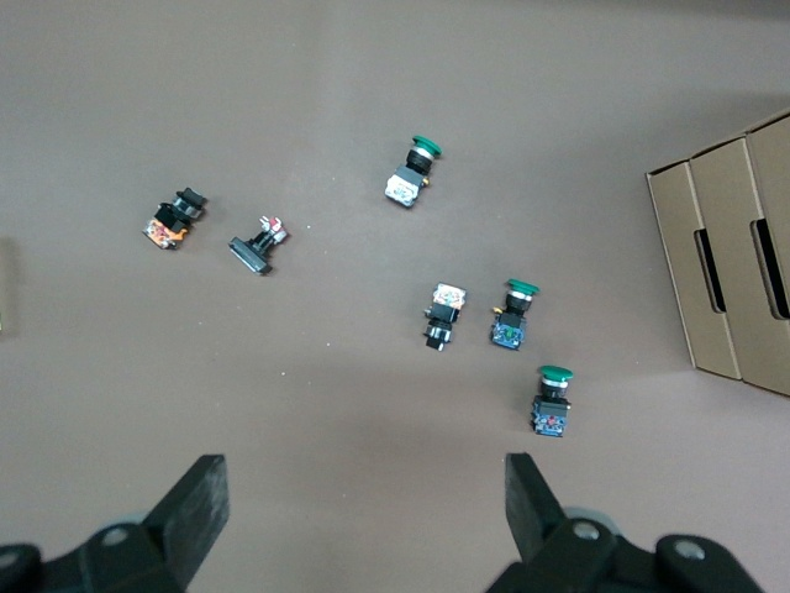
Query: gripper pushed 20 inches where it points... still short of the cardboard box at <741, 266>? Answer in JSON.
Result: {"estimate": false}
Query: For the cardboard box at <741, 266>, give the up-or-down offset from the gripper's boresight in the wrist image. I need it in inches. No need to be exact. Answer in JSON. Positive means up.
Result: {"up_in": 2}
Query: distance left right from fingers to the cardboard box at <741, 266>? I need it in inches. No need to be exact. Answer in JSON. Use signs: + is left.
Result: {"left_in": -13}
